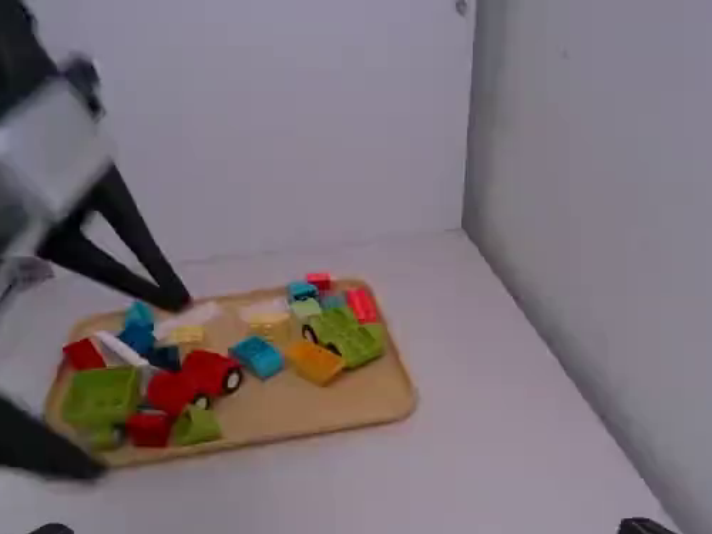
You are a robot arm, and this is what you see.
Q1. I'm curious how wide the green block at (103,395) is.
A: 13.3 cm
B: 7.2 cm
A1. B

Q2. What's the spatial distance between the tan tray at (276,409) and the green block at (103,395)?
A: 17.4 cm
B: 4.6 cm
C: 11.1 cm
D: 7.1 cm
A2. A

